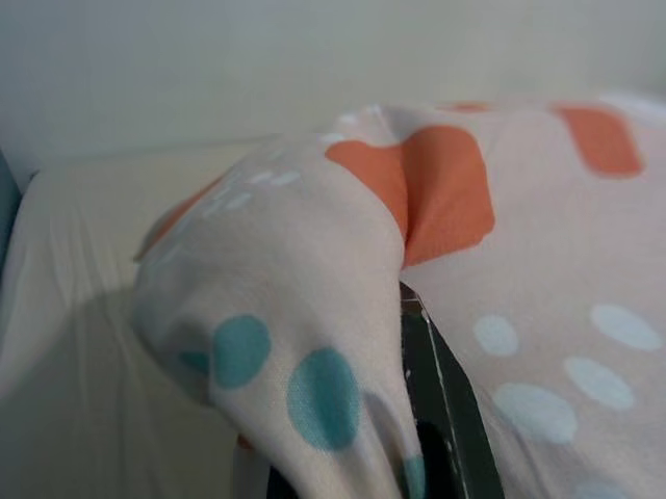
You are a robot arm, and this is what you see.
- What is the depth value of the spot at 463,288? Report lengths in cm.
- 10.5 centimetres
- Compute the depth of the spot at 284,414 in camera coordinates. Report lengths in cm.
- 6.2 centimetres
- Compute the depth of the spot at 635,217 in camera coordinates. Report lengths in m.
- 0.122 metres
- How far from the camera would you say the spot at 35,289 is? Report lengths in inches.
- 20.5 inches
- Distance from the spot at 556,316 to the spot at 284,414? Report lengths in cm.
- 7.0 centimetres
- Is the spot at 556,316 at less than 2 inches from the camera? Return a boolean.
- false
